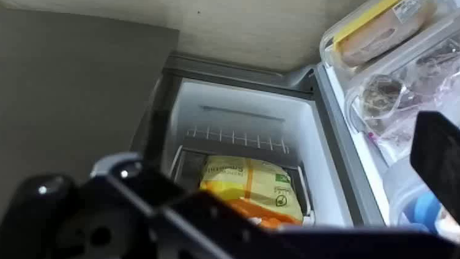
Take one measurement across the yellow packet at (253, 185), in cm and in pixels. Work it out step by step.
Real size ≈ 22.4 cm
Edge pixels: (207, 159), (303, 214)
Size in the image = sqrt((303 - 207)^2 + (214 - 159)^2) = 111 px
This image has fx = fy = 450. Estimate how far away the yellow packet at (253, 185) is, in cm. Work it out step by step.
Distance = focal length * real size / size in the image = 450 * 22.4 / 111 = 90.8 cm
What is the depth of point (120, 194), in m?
0.109
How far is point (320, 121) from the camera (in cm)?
97.0
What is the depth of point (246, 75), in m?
1.107
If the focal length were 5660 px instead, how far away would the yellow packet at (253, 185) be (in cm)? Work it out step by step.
Distance = focal length * real size / size in the image = 5660 * 22.4 / 111 = 1142.2 cm
